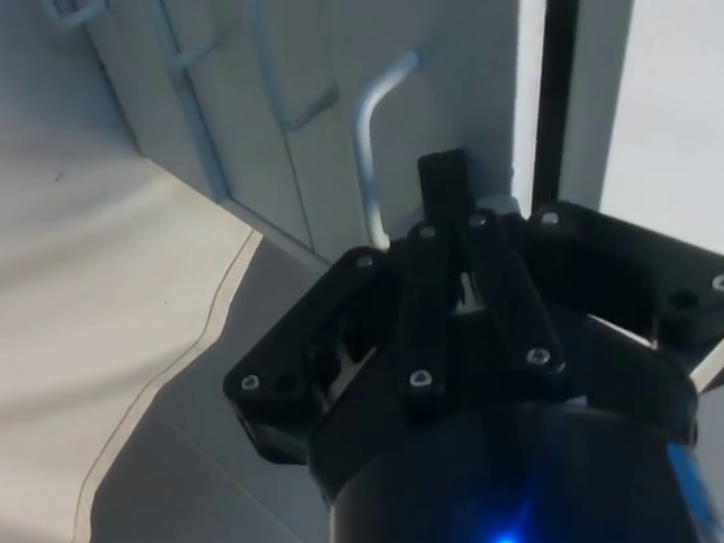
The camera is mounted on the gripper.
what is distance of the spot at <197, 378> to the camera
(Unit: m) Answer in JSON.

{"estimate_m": 1.334}

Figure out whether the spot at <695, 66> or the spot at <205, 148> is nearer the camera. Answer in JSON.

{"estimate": "spot at <695, 66>"}

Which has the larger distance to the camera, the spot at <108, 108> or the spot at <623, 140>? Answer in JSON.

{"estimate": "spot at <108, 108>"}

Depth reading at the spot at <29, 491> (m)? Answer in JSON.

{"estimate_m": 0.616}

